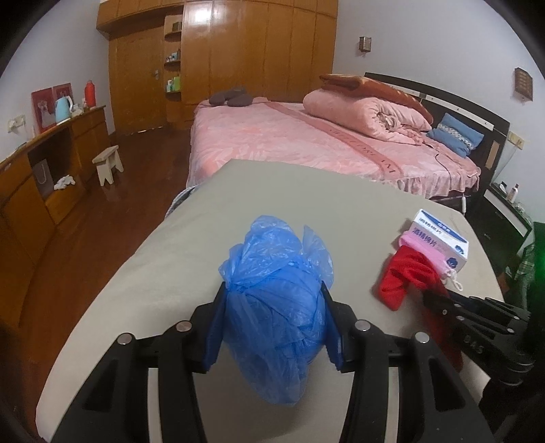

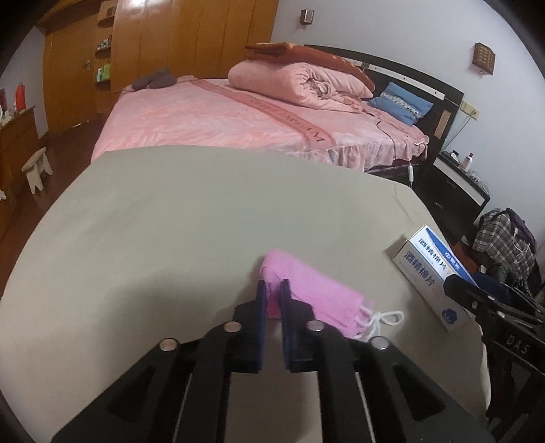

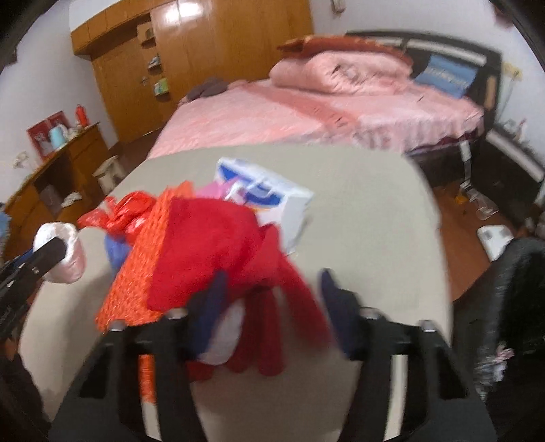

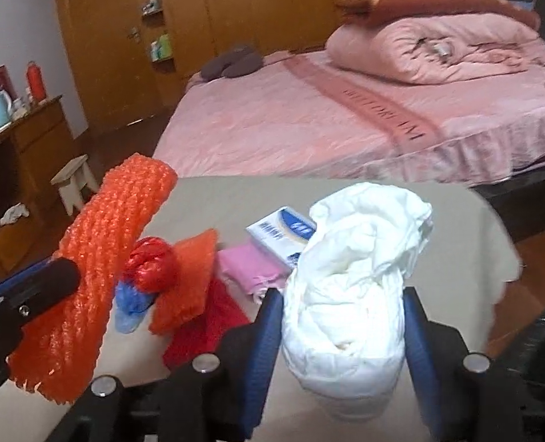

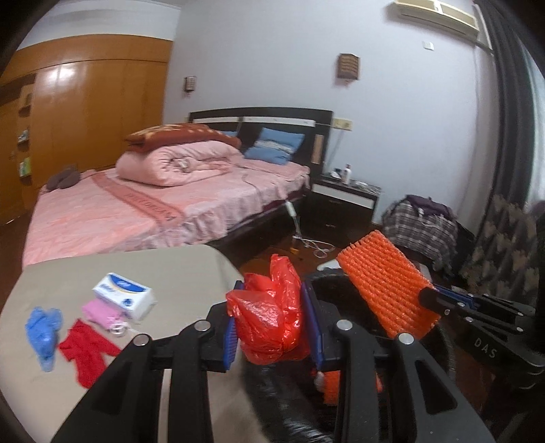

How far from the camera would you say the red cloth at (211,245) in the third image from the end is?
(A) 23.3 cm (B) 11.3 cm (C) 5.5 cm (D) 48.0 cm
B
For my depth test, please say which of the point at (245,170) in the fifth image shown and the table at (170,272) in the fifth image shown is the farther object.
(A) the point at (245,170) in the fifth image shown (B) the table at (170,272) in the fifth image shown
A
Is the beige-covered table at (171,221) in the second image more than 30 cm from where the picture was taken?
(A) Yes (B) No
B
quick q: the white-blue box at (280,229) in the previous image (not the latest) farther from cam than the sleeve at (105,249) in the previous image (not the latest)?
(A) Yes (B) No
A
